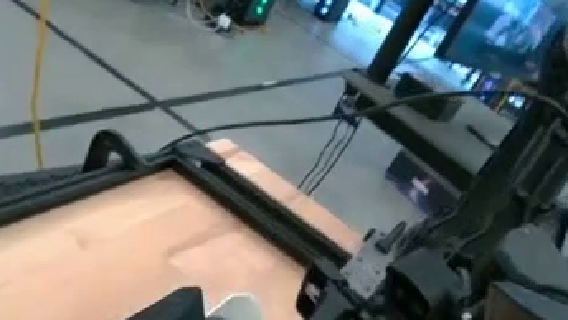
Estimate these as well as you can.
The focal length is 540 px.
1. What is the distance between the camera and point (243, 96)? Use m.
3.690 m
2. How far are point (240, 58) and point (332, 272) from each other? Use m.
4.042 m
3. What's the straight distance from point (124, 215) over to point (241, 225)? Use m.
0.162 m
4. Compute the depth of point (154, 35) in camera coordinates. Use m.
3.892 m
